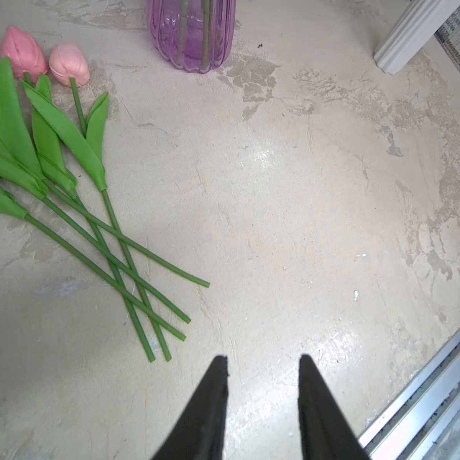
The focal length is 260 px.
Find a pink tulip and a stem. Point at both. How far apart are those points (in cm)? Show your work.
Pink tulip: pixel (20, 46), depth ≈ 24.7 cm
Stem: pixel (30, 219), depth ≈ 22.9 cm
Gap in the image plane ≈ 15.8 cm
Depth gap = 24.7 − 22.9 = 1.8 cm
Total distance = √(gap in the image plane² + depth gap²) = √(15.8² + 1.8²) = 15.9 cm
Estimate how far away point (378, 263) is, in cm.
34.0
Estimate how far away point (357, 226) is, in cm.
34.9
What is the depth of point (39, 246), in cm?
23.1
